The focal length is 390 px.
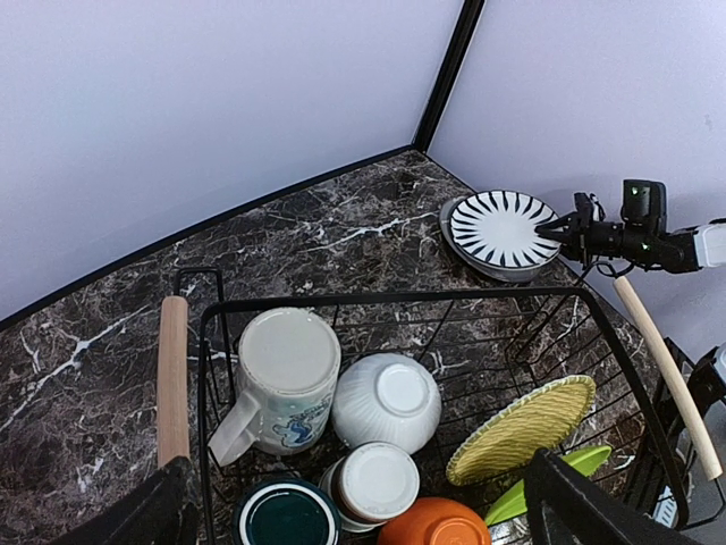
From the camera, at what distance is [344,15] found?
1.605ft

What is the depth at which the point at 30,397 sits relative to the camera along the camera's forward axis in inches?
12.79

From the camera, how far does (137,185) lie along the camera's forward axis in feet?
1.47

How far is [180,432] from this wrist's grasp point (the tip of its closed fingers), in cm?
14.2

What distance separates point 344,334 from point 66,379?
0.35m

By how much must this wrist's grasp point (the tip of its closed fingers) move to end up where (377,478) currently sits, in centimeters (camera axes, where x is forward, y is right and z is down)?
(18.4, 1.6, 10.6)

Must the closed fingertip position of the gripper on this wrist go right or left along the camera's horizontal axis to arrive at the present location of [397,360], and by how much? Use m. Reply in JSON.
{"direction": "right", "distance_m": 0.043}

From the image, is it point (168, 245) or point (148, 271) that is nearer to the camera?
point (148, 271)

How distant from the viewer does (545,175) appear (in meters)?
0.72

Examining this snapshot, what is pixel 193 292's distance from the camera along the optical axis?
1.563 ft

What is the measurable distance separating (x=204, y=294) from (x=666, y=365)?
547 mm

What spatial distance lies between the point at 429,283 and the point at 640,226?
344mm

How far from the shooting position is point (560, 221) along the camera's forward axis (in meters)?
0.59

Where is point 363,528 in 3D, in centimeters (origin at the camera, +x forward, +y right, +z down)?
(29.3, 0.9, 22.3)

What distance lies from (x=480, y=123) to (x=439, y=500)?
736 millimetres

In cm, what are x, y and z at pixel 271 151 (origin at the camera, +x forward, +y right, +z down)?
(59.2, -12.9, -19.5)

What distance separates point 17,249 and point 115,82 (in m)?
0.23

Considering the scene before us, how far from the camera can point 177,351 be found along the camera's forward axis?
8.68 inches

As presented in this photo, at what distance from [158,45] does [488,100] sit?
651 mm

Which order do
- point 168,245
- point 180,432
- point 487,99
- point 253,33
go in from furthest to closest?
1. point 487,99
2. point 168,245
3. point 253,33
4. point 180,432

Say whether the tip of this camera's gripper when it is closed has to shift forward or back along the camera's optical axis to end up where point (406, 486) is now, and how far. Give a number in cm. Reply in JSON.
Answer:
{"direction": "forward", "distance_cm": 18.4}

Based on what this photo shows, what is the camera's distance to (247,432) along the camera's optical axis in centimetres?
28.7

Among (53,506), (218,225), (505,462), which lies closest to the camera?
(53,506)

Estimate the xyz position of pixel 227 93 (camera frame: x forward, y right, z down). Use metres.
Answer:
(0.458, -0.165, -0.238)

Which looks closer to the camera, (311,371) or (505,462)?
(311,371)

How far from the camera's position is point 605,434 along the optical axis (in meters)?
0.46

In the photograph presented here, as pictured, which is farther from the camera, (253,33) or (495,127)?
(495,127)
